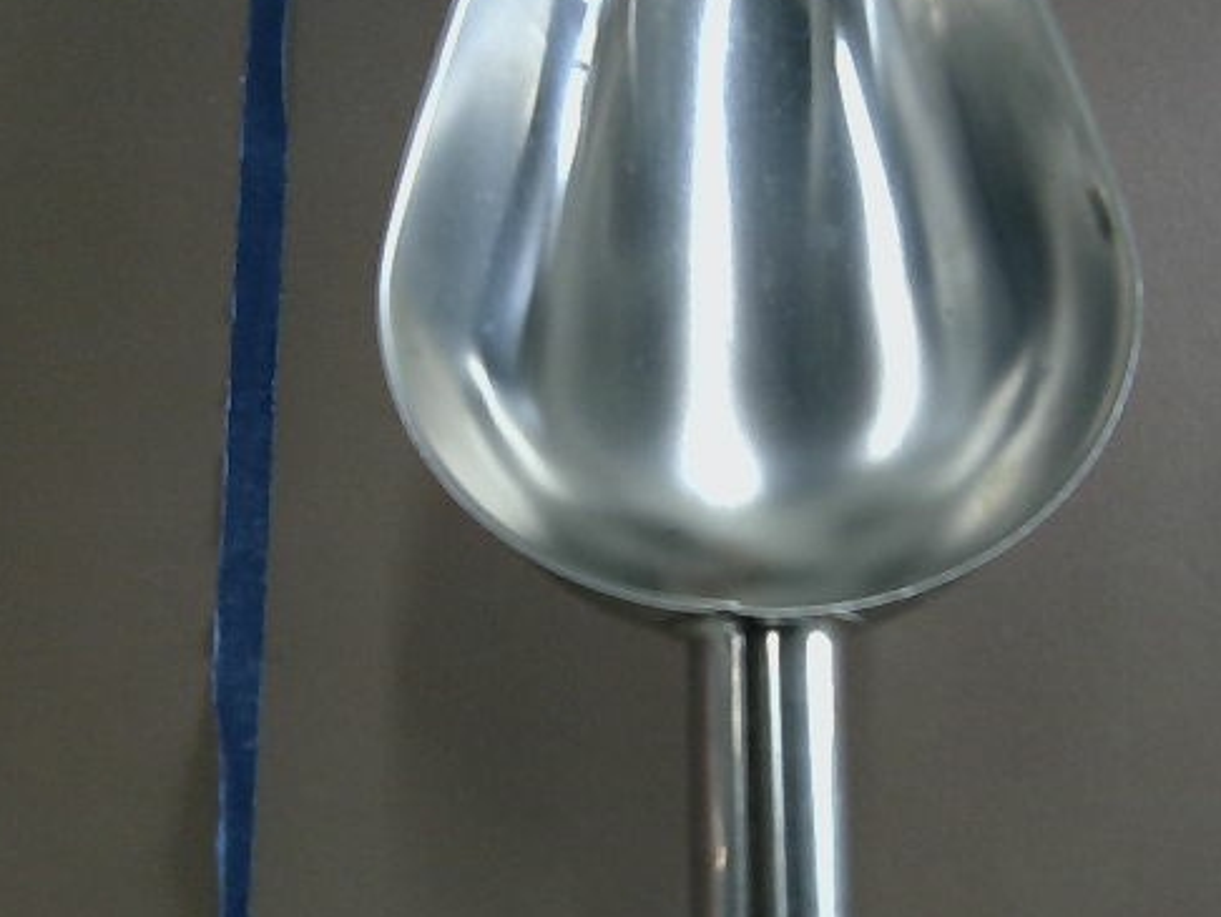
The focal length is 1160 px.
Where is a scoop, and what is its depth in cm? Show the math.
Position in the image: (757, 300)
Endpoints: (415, 444), (1104, 444)
Apparent span = 1104 − 415 = 689 px
True span ≈ 9.4 cm
Depth = focal length × true span ÷ apparent span = 1160 × 9.4 ÷ 689 = 15.8 cm
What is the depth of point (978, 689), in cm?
24.6
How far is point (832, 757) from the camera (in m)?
0.132
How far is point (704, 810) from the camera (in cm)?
12.5
